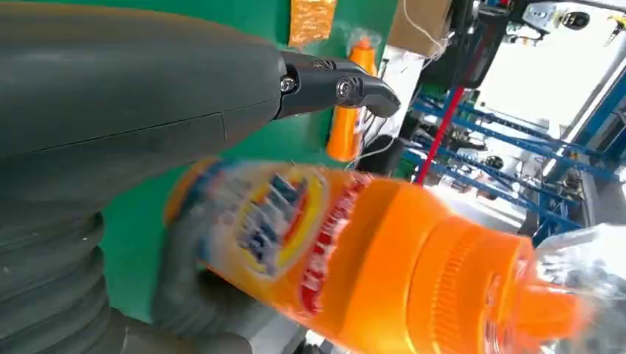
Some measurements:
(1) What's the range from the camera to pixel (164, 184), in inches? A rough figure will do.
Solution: 15 in
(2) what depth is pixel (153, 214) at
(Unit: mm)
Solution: 393 mm
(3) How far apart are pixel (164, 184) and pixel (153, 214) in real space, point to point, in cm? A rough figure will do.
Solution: 4 cm
